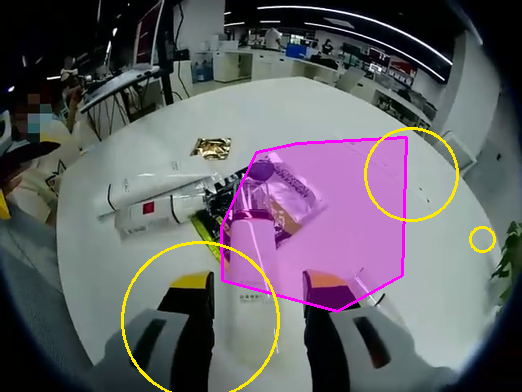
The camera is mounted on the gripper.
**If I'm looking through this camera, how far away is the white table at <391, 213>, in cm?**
21.7 cm

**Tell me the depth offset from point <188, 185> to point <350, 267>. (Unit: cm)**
-6.1 cm

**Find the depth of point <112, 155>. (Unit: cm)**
27.5 cm

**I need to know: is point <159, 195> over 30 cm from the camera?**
no

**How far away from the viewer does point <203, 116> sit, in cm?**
37.1 cm

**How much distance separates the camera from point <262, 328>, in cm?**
9.5 cm

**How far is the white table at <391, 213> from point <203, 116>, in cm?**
43.8 cm

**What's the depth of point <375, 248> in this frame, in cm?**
17.8 cm

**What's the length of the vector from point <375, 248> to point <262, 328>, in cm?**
17.0 cm

